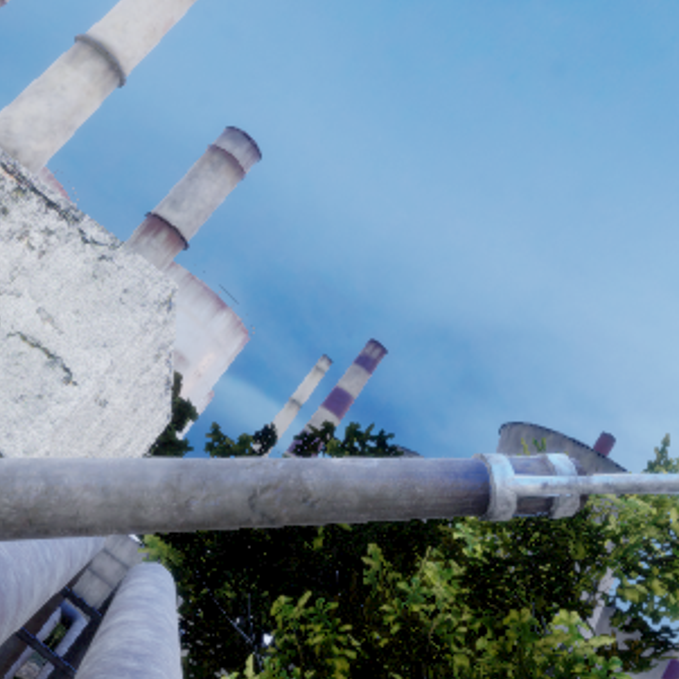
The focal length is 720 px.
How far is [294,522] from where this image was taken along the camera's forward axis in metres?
2.90

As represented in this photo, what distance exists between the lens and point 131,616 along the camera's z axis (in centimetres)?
450

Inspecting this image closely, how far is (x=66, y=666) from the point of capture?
21.1ft

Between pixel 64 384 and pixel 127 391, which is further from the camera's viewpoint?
pixel 127 391

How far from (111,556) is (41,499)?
91.0ft

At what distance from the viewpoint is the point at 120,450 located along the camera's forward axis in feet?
54.3

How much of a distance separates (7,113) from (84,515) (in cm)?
2943

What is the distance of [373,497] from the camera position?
294cm

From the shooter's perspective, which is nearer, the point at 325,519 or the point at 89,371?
the point at 325,519

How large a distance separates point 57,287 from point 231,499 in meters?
6.30

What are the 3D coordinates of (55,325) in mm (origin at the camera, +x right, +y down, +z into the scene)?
(-3343, -171, 8148)

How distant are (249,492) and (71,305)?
6.19 metres

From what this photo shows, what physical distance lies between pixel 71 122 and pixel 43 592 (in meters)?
28.5

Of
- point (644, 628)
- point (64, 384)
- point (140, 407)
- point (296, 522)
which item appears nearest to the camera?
point (296, 522)

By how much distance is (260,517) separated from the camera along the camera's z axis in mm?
2849

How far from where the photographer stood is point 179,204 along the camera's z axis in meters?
77.5

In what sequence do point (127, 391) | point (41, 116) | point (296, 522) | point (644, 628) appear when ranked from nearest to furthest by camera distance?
1. point (296, 522)
2. point (644, 628)
3. point (127, 391)
4. point (41, 116)

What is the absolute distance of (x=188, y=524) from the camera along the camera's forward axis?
279 centimetres

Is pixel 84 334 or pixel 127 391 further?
pixel 127 391

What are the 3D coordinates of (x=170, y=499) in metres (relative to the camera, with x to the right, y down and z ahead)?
(-0.66, 0.60, 2.74)

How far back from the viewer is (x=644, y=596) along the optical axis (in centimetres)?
908

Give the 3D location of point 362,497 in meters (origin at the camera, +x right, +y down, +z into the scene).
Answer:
(0.07, 0.62, 2.93)

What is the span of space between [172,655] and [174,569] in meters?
10.4
